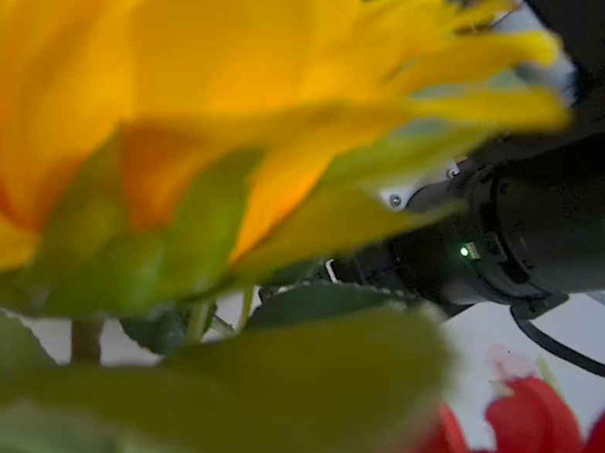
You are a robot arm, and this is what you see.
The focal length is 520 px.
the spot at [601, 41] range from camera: 0.19 metres
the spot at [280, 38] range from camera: 0.06 metres
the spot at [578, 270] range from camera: 0.23 metres
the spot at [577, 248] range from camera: 0.23 metres
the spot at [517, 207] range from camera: 0.24 metres
